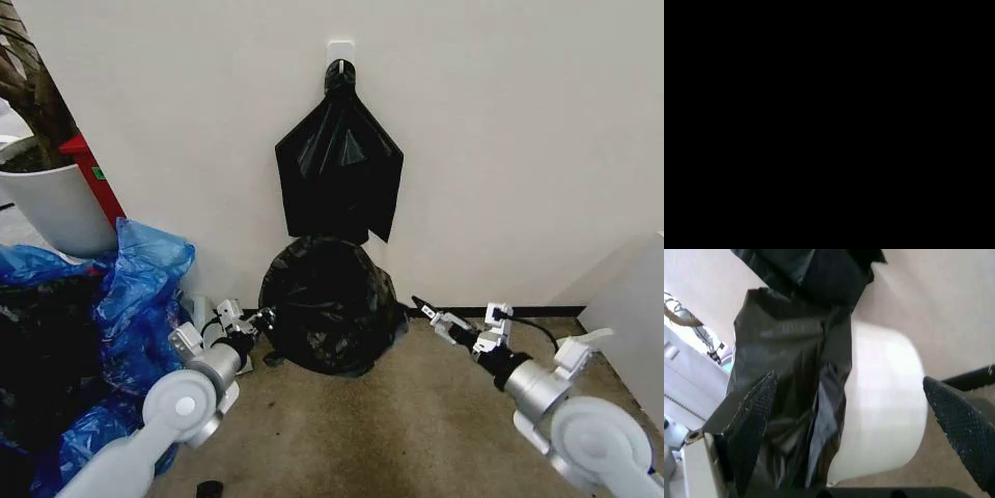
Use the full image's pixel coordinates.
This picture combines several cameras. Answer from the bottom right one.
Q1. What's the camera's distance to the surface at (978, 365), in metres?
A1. 0.442 metres or so.

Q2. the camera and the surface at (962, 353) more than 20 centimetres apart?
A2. Yes

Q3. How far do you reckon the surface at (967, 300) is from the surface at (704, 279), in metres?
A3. Somewhere around 0.737 metres.

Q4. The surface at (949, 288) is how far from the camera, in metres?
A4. 0.354 metres from the camera.

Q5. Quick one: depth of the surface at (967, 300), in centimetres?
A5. The depth is 35.8 centimetres.

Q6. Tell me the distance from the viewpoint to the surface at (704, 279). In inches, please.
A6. 21.4 inches from the camera.

